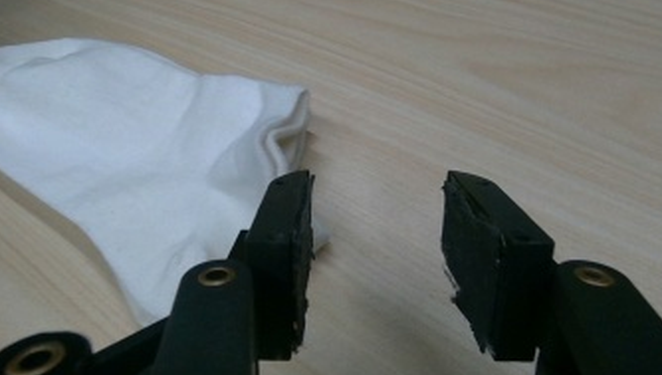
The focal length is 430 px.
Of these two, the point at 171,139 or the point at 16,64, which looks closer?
the point at 171,139

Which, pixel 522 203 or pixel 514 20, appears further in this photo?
pixel 514 20

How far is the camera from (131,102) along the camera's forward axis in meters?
0.18

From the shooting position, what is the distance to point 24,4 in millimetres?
258

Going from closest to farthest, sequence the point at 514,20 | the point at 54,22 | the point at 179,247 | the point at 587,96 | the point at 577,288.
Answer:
the point at 577,288 < the point at 179,247 < the point at 587,96 < the point at 514,20 < the point at 54,22

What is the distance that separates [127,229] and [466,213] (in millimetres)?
119

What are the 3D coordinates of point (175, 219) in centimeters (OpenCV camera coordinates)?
(-5.4, 1.1, 15.2)

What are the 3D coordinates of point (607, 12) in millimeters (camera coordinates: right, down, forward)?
(127, -80, 192)

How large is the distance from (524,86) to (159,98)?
0.15 metres

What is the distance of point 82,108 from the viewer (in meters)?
0.18

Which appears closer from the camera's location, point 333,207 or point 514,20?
point 333,207

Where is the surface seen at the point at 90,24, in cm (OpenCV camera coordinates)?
(-13.3, -9.0, 23.7)

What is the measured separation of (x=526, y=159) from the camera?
0.510 ft

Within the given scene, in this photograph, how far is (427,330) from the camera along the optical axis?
0.422ft

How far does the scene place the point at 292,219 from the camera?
0.08 m

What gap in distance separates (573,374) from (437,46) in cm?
16.1

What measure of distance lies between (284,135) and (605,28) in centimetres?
15.0

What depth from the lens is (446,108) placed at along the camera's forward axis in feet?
0.57

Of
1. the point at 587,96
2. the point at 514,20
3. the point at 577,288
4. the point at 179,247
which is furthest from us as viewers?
the point at 514,20

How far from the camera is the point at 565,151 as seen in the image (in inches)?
6.10

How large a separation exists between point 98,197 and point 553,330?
15.6 centimetres

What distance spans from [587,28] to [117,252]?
0.21m

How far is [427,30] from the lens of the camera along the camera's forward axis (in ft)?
0.65
